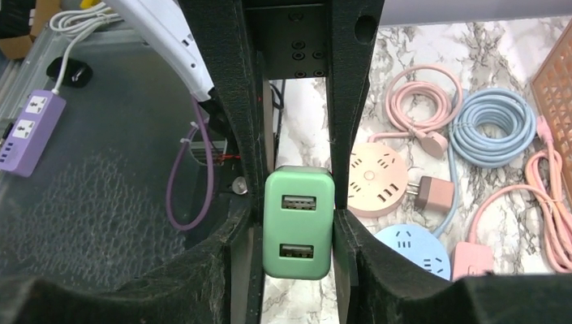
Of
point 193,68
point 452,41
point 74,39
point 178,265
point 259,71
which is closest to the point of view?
point 178,265

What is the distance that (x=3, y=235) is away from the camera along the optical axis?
60.9 centimetres

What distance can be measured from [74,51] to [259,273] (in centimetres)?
65.2

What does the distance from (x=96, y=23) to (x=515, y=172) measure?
85.9 centimetres

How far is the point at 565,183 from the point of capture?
1.491ft

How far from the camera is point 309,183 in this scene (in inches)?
4.98

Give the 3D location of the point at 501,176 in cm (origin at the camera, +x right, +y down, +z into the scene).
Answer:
(31.0, 2.1, 48.4)

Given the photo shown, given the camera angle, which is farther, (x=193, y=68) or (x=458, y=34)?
(x=458, y=34)

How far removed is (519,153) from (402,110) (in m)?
0.185

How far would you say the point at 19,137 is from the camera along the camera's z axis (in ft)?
2.144

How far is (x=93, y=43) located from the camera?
79.3cm

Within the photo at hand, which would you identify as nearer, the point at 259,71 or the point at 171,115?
the point at 259,71

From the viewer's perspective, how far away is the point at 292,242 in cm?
12.7

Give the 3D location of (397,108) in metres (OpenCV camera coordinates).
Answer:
(0.180, -0.086, 0.555)

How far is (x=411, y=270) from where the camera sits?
79mm

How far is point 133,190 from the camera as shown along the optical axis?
1.950ft

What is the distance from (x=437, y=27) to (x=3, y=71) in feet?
7.293

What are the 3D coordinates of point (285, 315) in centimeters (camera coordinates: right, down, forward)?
(-0.1, 20.2, 45.7)

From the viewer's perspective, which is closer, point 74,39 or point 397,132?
point 397,132

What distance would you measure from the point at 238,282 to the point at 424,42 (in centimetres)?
63.7

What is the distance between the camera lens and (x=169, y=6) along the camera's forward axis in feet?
1.381

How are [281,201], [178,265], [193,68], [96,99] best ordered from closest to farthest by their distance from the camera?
[178,265] → [281,201] → [193,68] → [96,99]

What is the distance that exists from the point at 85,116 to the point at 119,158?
0.456 feet
